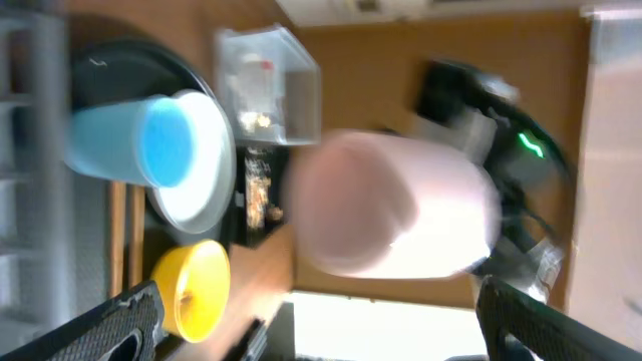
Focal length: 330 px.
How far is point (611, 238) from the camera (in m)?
0.85
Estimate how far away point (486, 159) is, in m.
0.29
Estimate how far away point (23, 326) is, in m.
0.17
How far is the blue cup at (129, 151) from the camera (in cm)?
26.2
